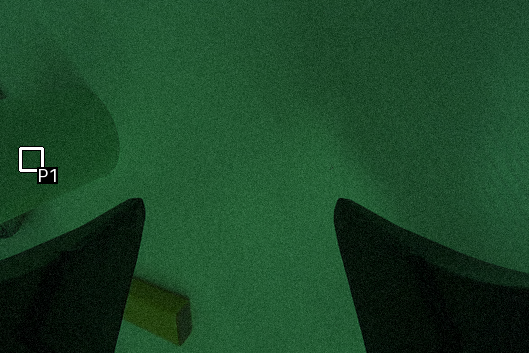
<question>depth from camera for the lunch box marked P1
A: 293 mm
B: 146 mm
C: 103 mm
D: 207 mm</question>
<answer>A</answer>
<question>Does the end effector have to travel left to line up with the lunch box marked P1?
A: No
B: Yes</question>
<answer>B</answer>
